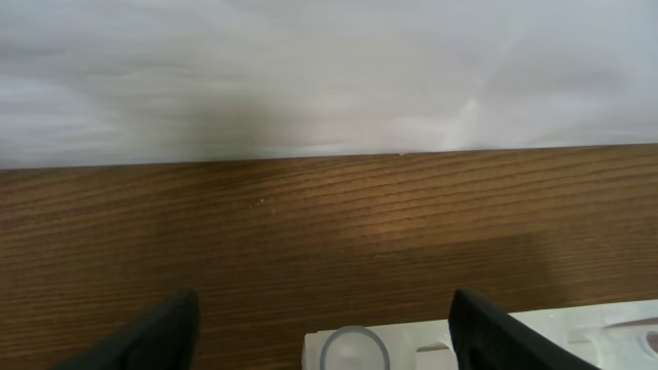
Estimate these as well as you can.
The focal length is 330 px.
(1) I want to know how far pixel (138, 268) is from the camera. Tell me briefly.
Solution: Around 8.5in.
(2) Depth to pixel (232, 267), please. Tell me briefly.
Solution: It's 8.7in away.
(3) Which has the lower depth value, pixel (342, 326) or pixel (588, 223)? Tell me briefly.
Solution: Going with pixel (342, 326).
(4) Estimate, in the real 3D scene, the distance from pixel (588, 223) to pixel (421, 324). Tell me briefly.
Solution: About 6.6in.
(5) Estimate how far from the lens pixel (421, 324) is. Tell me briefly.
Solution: 8.0in.
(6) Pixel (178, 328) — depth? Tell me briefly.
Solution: Roughly 3.3in from the viewpoint.
